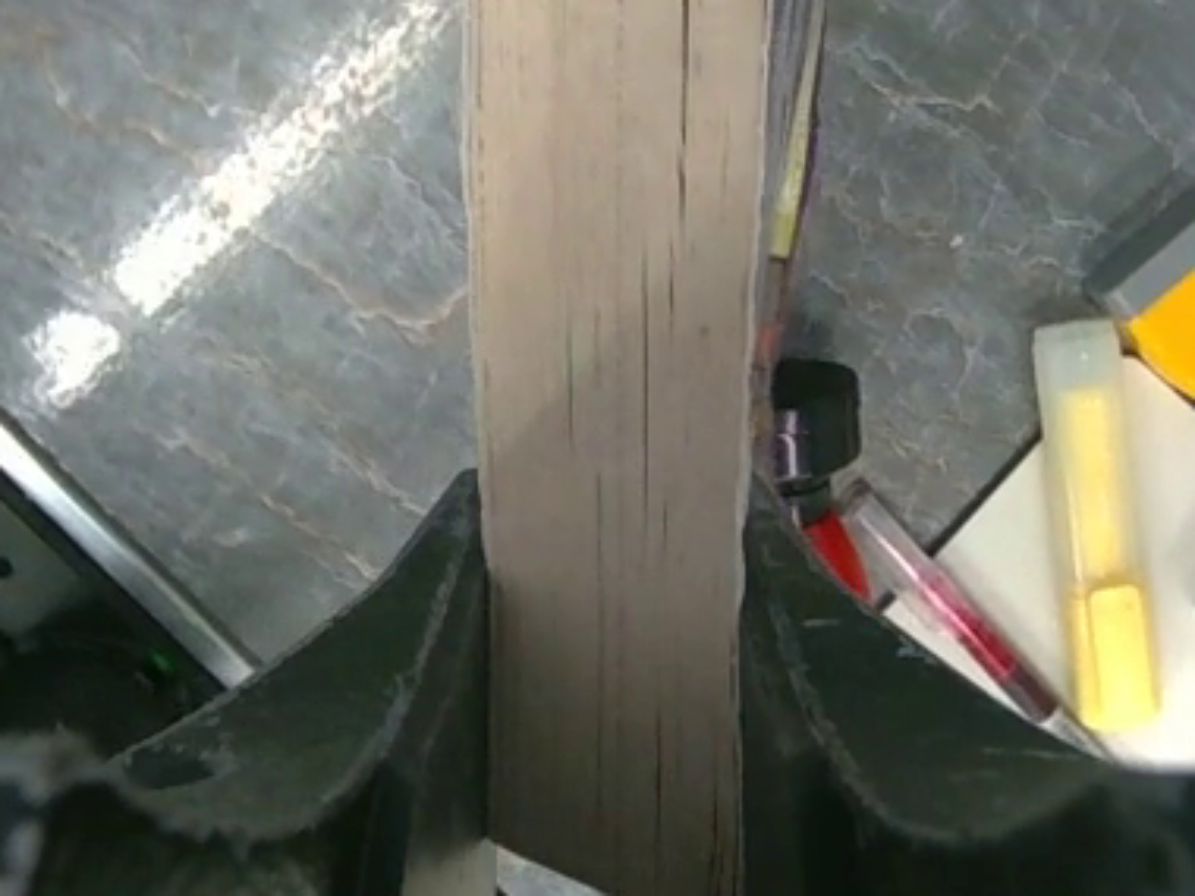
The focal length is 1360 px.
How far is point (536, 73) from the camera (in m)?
0.109
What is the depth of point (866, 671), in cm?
9.1
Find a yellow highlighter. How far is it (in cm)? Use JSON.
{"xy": [1077, 347], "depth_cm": 37.2}
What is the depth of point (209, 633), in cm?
39.3
